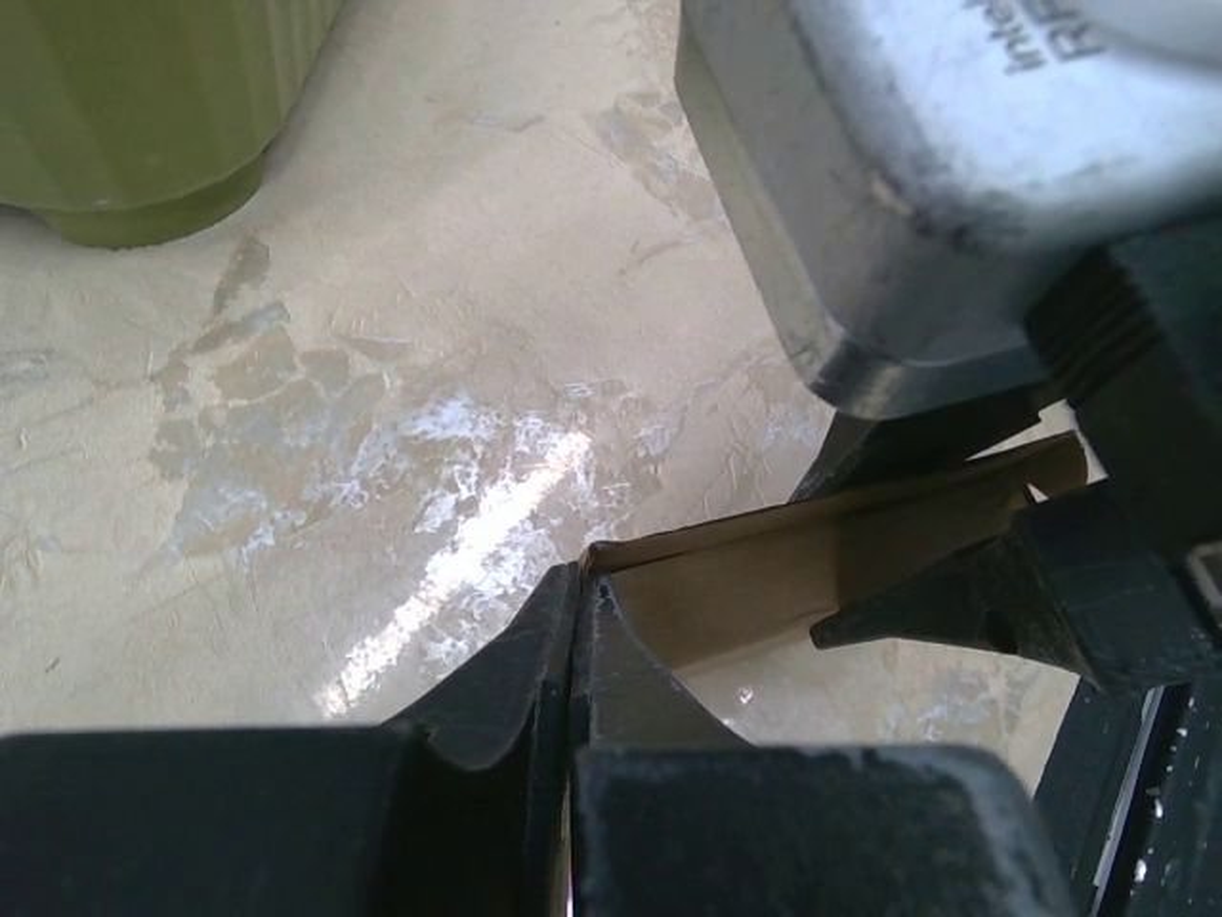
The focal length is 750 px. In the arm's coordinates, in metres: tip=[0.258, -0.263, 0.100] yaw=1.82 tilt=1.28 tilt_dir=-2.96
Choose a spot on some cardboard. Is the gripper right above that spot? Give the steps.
Cardboard: pixel (711, 591)
Spot straight below the gripper: (582, 587)
Gap right in the picture ≈ 0.029 m
Gap up in the picture ≈ 0.003 m
Picture right, in the arm's axes = (cos(yaw), sin(yaw)) = (cos(1.82), sin(1.82)) = (-0.247, 0.969)
Picture up, in the arm's axes = (-sin(yaw), cos(yaw)) = (-0.969, -0.247)
Move = gap right · picture right + gap up · picture up = 0.029 · (-0.247, 0.969) + 0.003 · (-0.969, -0.247) = (-0.010, 0.027) m
New position = tip + move = (0.258, -0.263) + (-0.010, 0.027) = (0.248, -0.236) m
Length of the move = √((-0.010)² + 0.027²) = 0.029 m
Lined up (within 0.02 m)? 0.029 ≥ 0.02, so no
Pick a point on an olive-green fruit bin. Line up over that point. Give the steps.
Olive-green fruit bin: pixel (146, 106)
Spot straight below the gripper: (582, 587)
Gap right in the picture ≈ -0.118 m
Gap up in the picture ≈ 0.130 m
Picture right, in the arm's axes = (cos(yaw), sin(yaw)) = (cos(1.82), sin(1.82)) = (-0.247, 0.969)
Picture up, in the arm's axes = (-sin(yaw), cos(yaw)) = (-0.969, -0.247)
Move = gap right · picture right + gap up · picture up = -0.118 · (-0.247, 0.969) + 0.130 · (-0.969, -0.247) = (-0.097, -0.146) m
New position = tip + move = (0.258, -0.263) + (-0.097, -0.146) = (0.161, -0.409) m
Length of the move = √((-0.097)² + (-0.146)²) = 0.175 m
Lined up to begin with (within 0.02 m)? 0.175 ≥ 0.02, so no
